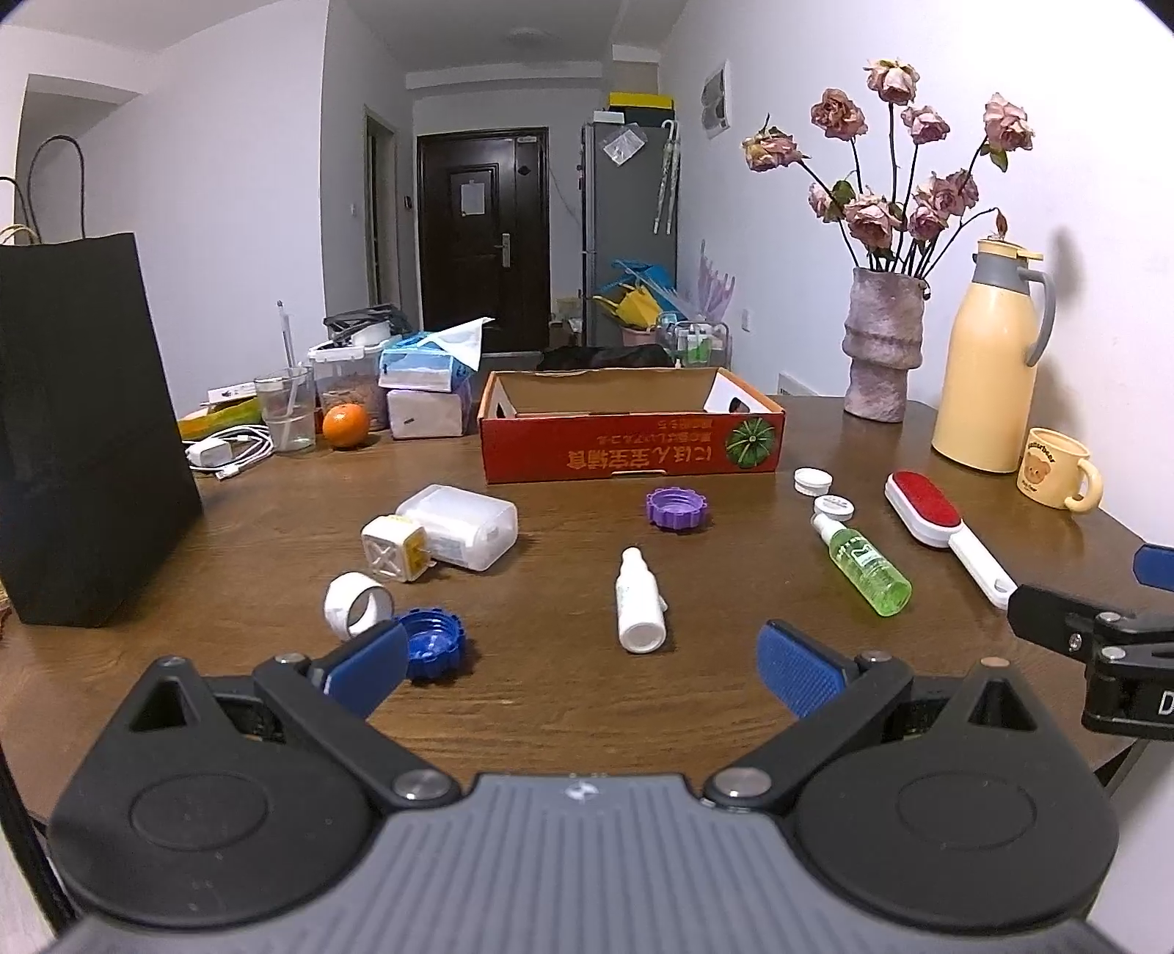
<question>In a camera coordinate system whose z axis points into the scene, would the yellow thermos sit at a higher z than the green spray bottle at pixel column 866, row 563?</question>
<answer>yes</answer>
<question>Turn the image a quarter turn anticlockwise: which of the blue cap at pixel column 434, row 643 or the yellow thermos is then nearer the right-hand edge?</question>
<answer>the blue cap</answer>
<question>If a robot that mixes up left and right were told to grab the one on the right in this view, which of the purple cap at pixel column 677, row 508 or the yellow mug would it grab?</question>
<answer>the purple cap</answer>
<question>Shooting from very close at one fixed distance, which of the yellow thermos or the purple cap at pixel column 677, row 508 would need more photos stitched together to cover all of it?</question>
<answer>the yellow thermos</answer>
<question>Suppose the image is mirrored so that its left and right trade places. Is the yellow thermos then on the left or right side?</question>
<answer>left</answer>
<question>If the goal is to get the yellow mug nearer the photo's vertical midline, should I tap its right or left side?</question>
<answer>right</answer>
